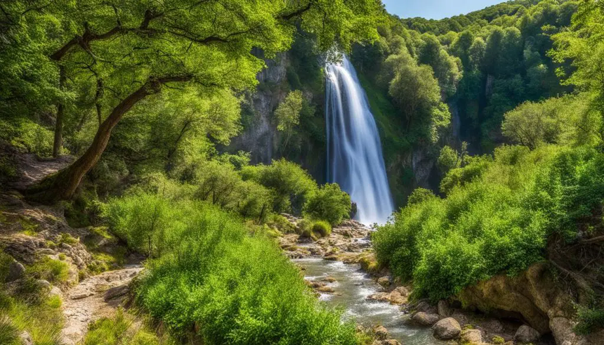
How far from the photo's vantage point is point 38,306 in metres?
7.91

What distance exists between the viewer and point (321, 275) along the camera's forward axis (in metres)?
20.4

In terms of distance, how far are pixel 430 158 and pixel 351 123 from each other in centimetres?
2379

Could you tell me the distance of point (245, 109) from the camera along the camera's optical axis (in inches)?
2082

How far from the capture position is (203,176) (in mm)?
26125

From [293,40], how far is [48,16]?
771cm

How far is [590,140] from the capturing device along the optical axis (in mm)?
18844

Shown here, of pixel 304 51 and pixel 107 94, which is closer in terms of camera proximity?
pixel 107 94

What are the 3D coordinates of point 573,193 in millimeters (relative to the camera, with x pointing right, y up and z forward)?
(9930, -755, 12172)

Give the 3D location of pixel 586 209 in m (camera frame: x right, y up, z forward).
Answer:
(9.62, -1.24, 11.27)

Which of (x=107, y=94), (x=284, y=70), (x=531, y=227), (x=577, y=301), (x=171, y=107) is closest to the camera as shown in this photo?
(x=577, y=301)

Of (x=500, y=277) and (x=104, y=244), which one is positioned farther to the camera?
(x=104, y=244)

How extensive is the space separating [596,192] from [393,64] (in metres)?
70.1

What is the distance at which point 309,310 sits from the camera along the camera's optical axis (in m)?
8.81

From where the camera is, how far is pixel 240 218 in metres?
20.9

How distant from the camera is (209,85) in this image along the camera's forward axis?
1282 cm

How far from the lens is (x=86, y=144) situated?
2172 centimetres

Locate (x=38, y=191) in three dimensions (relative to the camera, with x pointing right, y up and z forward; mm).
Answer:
(-11049, -790, 13938)

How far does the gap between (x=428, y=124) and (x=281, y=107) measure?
115ft

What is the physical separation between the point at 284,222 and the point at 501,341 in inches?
1095

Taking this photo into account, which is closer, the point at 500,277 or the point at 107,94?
the point at 500,277

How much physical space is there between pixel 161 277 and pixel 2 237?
15.5ft

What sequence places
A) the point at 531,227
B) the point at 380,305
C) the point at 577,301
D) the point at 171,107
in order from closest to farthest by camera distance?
the point at 577,301
the point at 531,227
the point at 380,305
the point at 171,107
